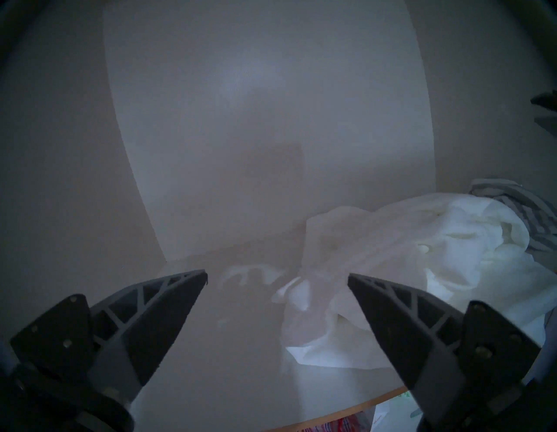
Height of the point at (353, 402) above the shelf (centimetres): 0.0
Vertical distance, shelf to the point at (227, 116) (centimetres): 35.8
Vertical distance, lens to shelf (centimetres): 23.6
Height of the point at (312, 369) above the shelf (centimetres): 0.0
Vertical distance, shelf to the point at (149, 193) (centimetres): 21.4
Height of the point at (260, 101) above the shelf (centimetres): 37.9
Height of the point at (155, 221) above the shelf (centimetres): 13.2
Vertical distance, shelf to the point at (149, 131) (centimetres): 36.9
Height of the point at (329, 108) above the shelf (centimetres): 32.9
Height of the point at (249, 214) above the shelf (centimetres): 8.2
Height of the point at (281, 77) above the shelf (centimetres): 43.1
